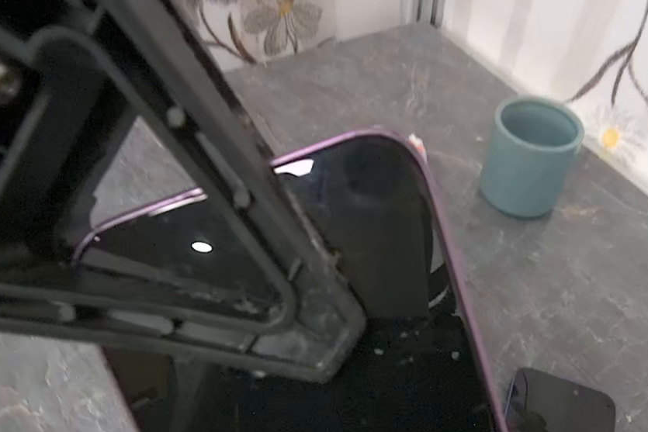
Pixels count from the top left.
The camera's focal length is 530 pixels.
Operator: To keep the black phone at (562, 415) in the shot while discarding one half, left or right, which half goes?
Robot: left
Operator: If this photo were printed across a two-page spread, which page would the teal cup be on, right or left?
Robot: right
